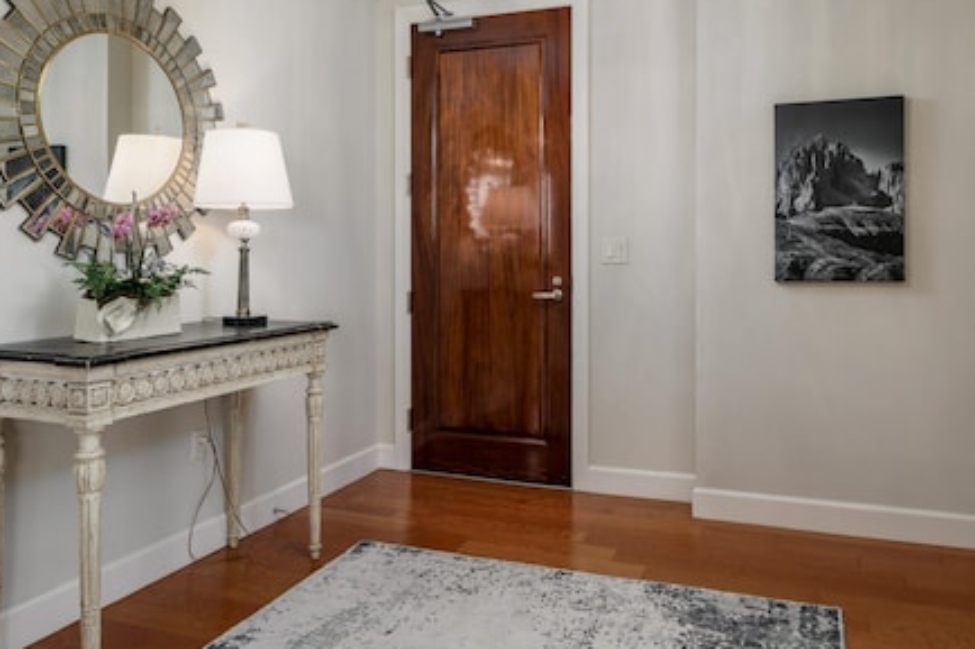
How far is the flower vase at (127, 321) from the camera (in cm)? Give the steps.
Endpoints: (74, 321), (181, 316)
Real span ≈ 32.3 cm
Span in pixels = sqrt((181 - 74)^2 + (321 - 316)^2) = 107 px
Focal length ≈ 740 px
Distance from the camera = focal length * real span / span in pixels = 740 * 32.3 / 107 = 223.4 cm
